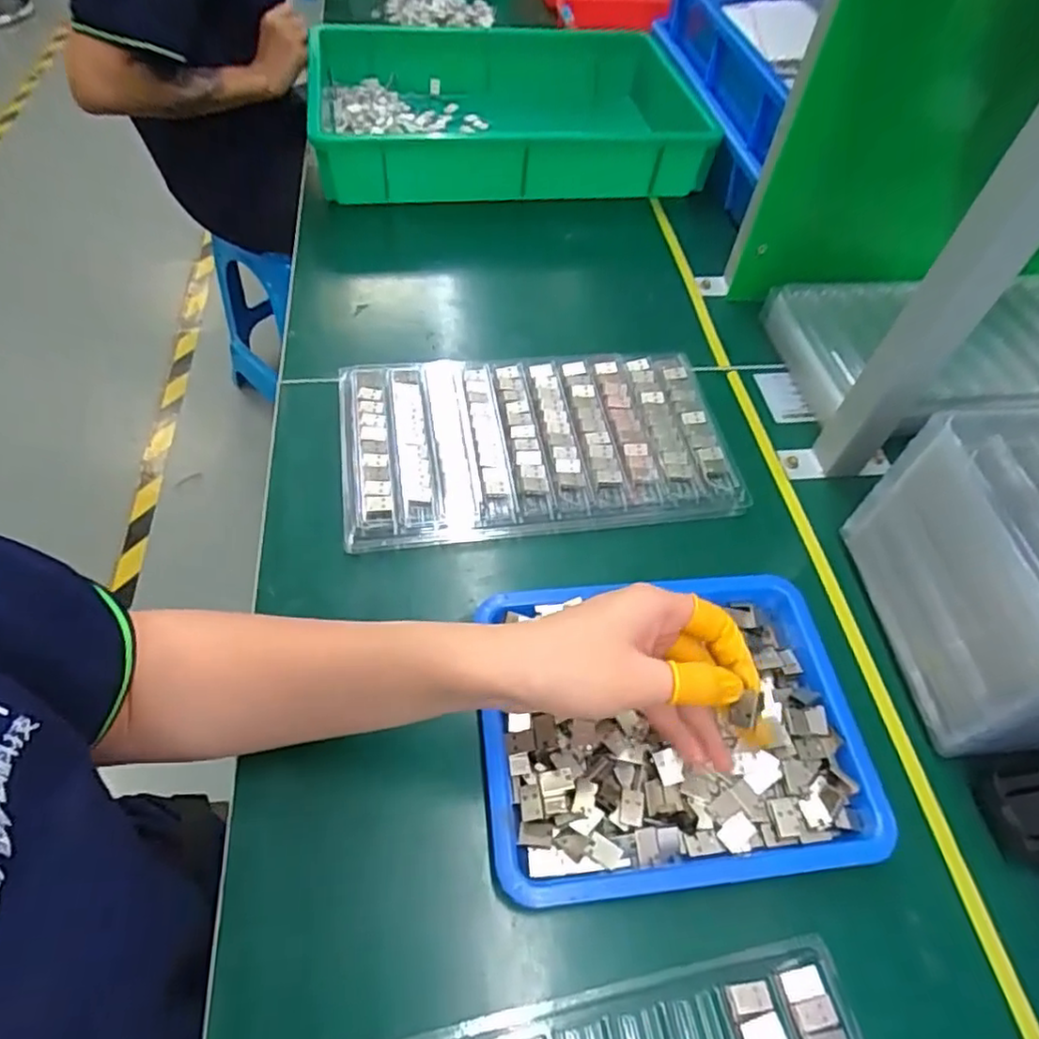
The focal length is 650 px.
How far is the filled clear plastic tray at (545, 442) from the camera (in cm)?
50.7
